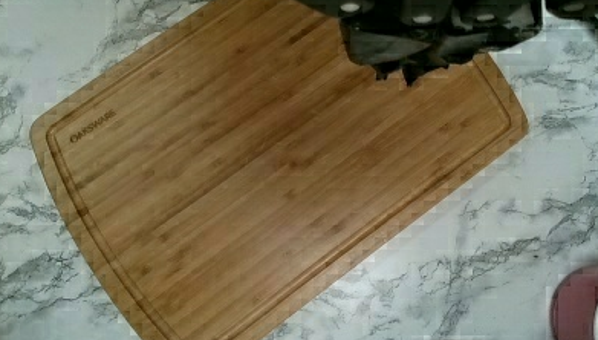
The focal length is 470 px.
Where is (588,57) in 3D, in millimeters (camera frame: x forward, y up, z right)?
(466, 114, 292)

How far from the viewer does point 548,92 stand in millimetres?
462

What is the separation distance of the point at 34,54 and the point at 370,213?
0.38 metres

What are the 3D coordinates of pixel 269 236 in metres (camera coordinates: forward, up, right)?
(0.438, -0.061, -0.027)

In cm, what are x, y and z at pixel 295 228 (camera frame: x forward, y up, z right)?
(43.8, -5.4, -0.3)

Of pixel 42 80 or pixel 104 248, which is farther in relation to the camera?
pixel 42 80

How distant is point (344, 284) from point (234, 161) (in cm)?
15.3

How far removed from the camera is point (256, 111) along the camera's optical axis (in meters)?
0.46

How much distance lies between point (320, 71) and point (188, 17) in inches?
5.73

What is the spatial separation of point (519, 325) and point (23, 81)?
535 millimetres

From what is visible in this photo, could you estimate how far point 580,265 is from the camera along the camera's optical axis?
435mm

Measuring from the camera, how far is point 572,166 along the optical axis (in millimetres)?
449

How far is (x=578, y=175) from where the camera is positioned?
448 mm

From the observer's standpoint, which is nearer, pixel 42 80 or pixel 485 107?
pixel 485 107

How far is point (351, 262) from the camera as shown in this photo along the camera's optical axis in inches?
17.11

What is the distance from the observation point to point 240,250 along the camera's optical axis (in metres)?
0.44

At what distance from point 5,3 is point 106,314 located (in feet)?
1.12

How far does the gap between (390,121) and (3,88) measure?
1.279 ft

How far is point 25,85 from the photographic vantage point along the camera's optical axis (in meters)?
0.49

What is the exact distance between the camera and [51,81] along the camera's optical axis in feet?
1.60
